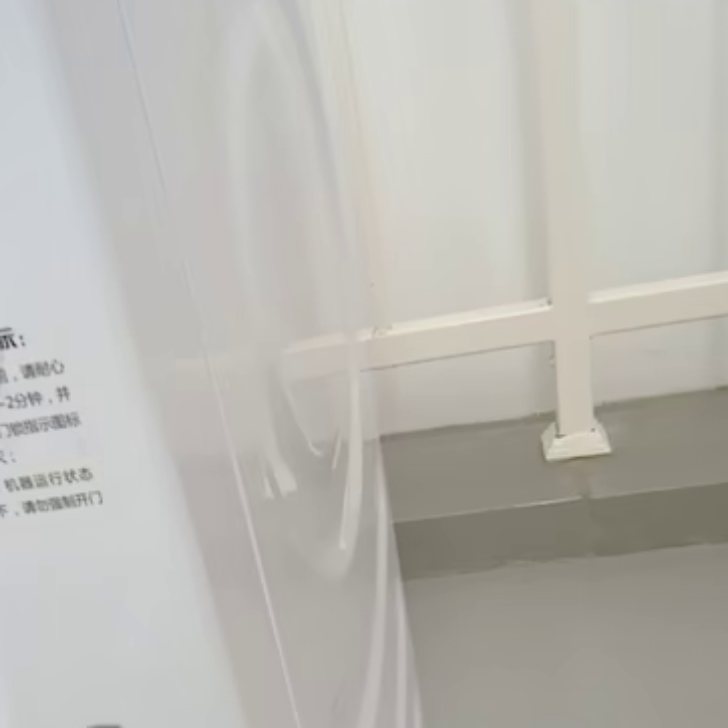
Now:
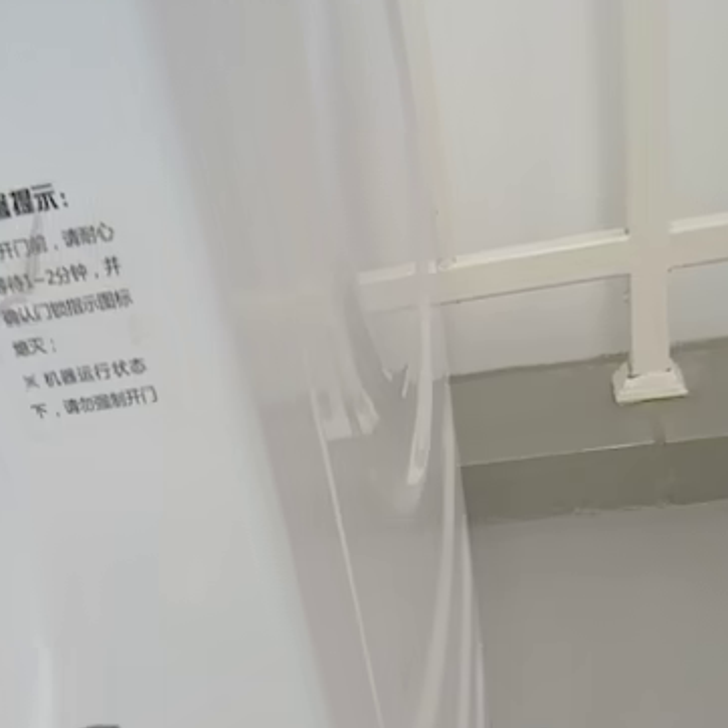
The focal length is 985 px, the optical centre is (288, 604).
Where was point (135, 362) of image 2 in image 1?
[83, 471]
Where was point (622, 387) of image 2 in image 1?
[550, 445]
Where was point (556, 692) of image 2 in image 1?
out of view
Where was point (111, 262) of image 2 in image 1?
[62, 390]
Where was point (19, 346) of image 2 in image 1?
out of view
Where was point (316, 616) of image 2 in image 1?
[244, 681]
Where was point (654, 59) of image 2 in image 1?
[571, 143]
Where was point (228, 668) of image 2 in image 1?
out of view
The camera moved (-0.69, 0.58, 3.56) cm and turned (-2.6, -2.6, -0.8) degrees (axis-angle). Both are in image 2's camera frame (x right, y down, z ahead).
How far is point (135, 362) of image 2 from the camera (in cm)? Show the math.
Match in image 1: (83, 471)
Lens distortion: small
With the camera's turn undone = (83, 471) rotated by (2.6, 2.6, 0.8) degrees = (130, 424)
Parallax in y = 424 - 362 = 62 px
Pixels from centre = 424 - 604 = -180 px
Depth = (focal length * move down - pixels from centre * move ahead) / parallax = (985 * 0.58 - (-180) * 3.56) / 62 = (571.3 - (-640.8)) / 62 = 1212.1 / 62 = 19.5 cm
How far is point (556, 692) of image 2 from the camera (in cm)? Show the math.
Match in image 1: out of view, so can't triangulate
Depth: about 81.0 cm
